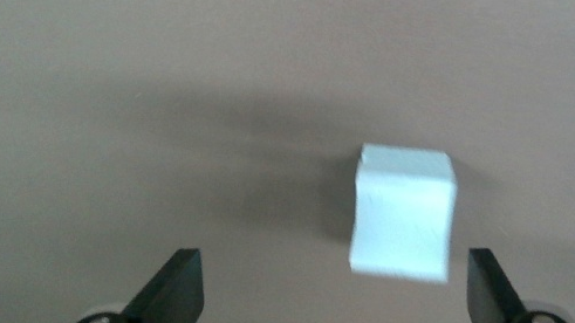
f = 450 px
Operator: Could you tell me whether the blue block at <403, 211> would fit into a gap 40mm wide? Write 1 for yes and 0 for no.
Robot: 0
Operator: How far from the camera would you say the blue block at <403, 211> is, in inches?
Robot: Looks like 10.2in.
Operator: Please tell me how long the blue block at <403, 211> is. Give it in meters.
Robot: 0.083m end to end.
